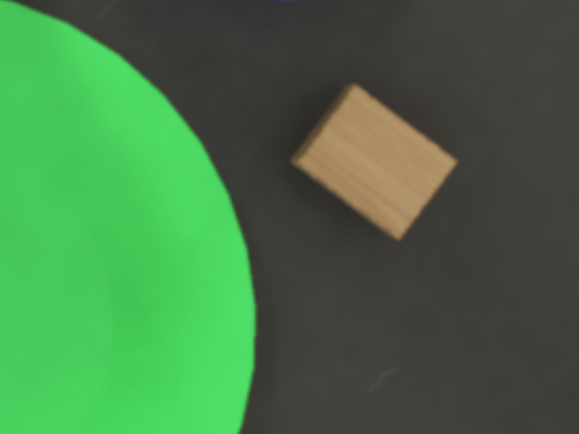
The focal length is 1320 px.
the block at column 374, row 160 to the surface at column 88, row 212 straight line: 11.6 centimeters
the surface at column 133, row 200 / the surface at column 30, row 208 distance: 4.2 centimeters
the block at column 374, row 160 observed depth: 51.8 centimeters
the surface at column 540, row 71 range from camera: 54.7 centimeters
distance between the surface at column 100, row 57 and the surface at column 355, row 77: 10.5 centimeters
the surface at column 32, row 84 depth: 51.4 centimeters
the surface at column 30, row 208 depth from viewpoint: 52.6 centimeters
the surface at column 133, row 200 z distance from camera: 52.3 centimeters
